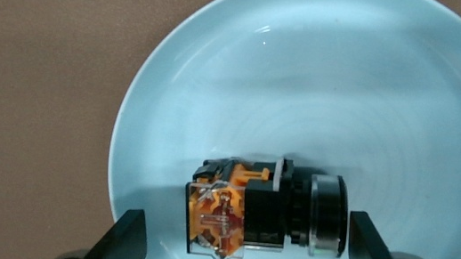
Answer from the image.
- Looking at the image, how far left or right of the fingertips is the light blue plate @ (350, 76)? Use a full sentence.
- Compared with the fingertips, the light blue plate sits off to the side by 47 millimetres to the right.
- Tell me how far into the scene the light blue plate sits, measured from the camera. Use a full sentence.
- The camera is separated from the light blue plate by 154 millimetres.
